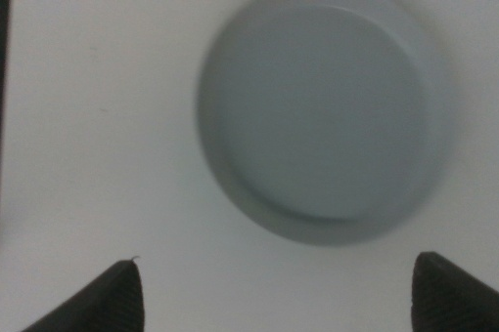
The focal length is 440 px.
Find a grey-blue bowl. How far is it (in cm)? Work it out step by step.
Location: (321, 117)
Endpoints: (198, 122), (453, 122)
Apparent span = 453 - 198 = 255 px
Physical span ≈ 18.9 cm
Distance = focal length × physical span / apparent span = 440 × 18.9 / 255 = 32.6 cm
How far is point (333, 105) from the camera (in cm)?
32.5
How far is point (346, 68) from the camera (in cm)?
32.6
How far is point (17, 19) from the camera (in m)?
0.31
